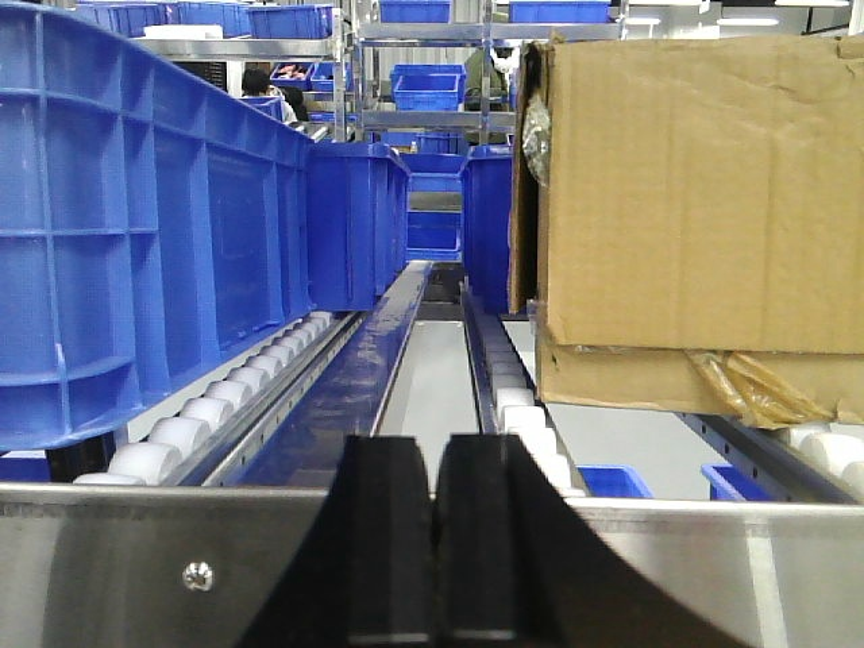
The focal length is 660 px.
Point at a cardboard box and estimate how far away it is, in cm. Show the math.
Position in the image: (689, 218)
Opposite edges: (696, 41), (696, 413)
Size in pixels = 413 - 41 = 372 px
Actual size: about 19.1 cm
Depth = focal length * actual size / size in pixels = 660 * 19.1 / 372 = 33.9 cm
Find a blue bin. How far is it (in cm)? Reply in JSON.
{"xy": [123, 258], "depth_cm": 28.6}
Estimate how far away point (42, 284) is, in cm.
25.0
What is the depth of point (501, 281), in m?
0.69
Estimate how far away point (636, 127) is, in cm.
33.5
